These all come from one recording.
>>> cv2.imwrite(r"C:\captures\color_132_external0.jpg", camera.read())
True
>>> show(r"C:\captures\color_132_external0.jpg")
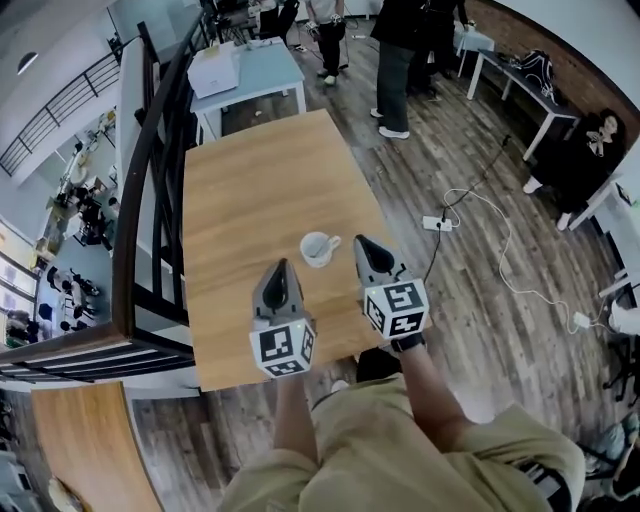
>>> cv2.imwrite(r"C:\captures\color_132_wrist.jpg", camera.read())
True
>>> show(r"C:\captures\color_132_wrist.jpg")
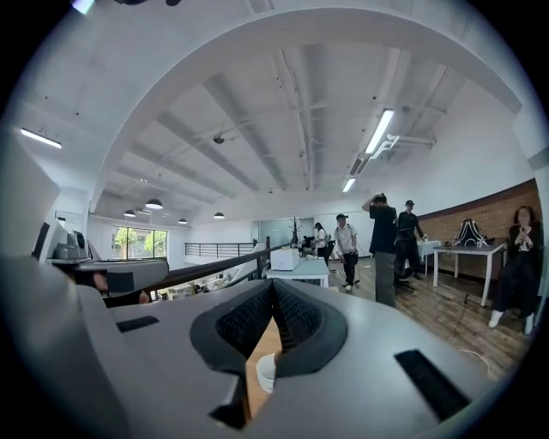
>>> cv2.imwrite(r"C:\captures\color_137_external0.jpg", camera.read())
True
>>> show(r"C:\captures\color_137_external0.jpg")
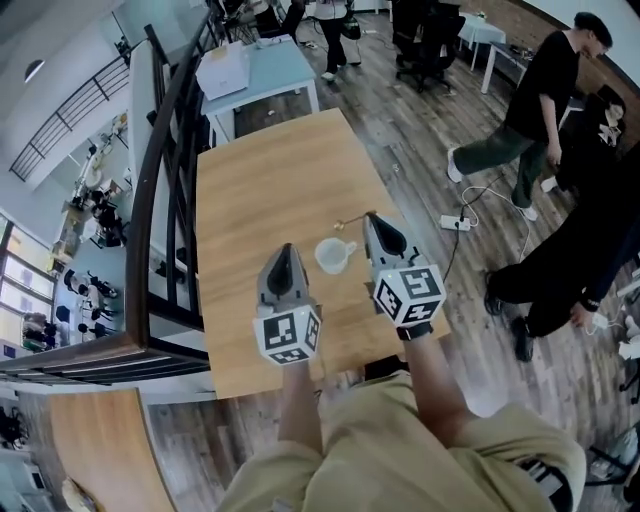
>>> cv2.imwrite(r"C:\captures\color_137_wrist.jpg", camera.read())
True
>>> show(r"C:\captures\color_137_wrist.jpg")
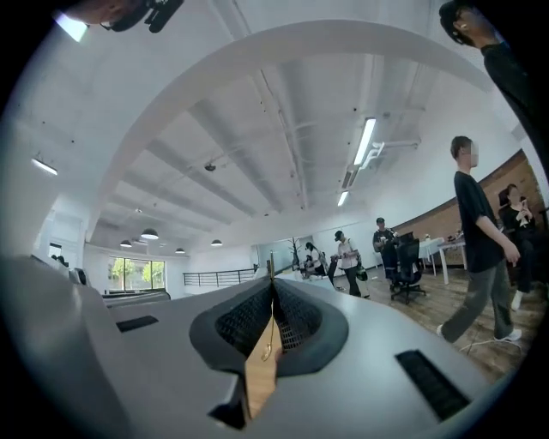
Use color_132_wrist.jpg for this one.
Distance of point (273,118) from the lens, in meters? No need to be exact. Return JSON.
{"result_m": 2.3}

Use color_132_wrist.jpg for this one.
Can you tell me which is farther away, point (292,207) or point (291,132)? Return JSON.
{"result": "point (292,207)"}

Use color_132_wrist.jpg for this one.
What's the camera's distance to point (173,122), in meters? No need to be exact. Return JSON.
{"result_m": 2.0}

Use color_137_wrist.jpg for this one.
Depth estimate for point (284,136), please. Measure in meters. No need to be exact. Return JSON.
{"result_m": 2.2}

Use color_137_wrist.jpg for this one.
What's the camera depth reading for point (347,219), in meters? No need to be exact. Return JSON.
{"result_m": 5.4}

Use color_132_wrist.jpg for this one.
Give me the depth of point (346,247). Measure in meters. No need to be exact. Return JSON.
{"result_m": 2.6}

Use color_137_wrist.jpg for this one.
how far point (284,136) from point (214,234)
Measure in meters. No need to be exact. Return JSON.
{"result_m": 6.2}

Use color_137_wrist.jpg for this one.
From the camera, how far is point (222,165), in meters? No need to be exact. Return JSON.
{"result_m": 2.6}

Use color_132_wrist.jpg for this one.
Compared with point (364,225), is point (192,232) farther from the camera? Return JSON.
{"result": true}

